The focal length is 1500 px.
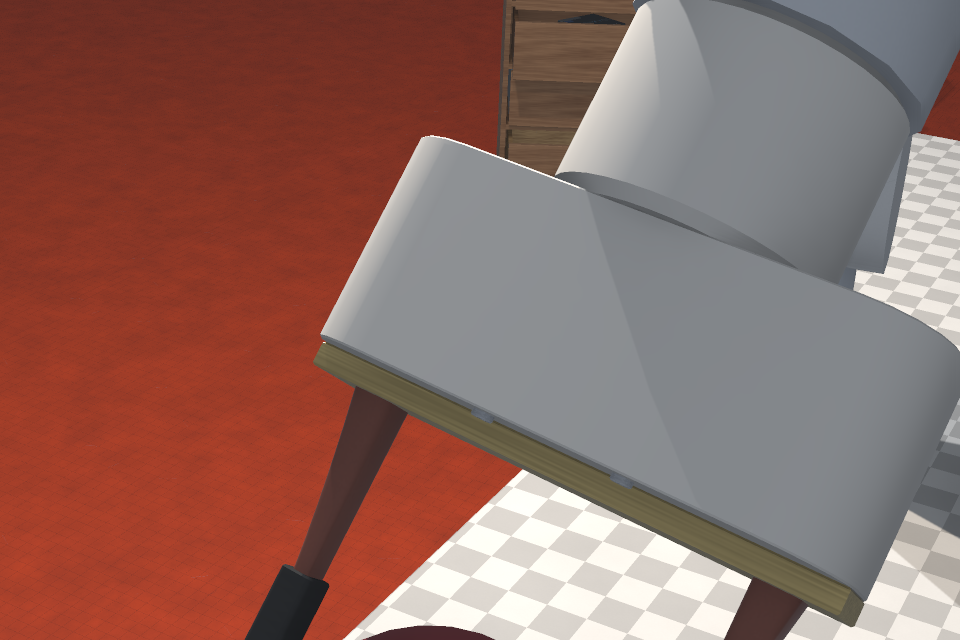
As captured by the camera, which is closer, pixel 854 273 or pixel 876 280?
pixel 854 273

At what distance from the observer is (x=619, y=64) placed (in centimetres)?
32.8

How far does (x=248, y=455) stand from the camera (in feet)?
6.874

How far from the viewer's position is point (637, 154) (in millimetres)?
310

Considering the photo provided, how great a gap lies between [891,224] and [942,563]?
17.1cm

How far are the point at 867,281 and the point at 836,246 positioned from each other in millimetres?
744

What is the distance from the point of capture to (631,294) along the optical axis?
1.007 feet

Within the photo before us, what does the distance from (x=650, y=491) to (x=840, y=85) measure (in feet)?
0.302

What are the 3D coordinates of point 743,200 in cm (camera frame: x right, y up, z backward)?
(5.3, 2.4, -30.3)

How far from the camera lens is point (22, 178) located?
302.9 cm

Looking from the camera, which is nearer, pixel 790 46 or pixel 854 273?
pixel 790 46

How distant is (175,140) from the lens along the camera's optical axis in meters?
3.272

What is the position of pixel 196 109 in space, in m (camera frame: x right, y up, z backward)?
(-0.656, 0.487, -3.472)

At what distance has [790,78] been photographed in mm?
306

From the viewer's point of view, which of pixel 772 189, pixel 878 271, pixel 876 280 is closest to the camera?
pixel 772 189

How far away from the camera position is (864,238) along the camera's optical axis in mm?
744

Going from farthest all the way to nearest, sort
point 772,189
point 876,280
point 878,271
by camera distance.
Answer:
1. point 876,280
2. point 878,271
3. point 772,189

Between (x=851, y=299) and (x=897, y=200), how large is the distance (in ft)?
1.670

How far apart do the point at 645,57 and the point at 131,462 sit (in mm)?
1839

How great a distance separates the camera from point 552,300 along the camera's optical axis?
31.2cm

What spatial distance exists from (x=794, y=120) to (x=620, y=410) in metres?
0.069

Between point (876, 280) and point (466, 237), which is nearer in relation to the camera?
point (466, 237)

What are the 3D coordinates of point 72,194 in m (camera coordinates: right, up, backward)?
(-0.805, 0.248, -2.961)
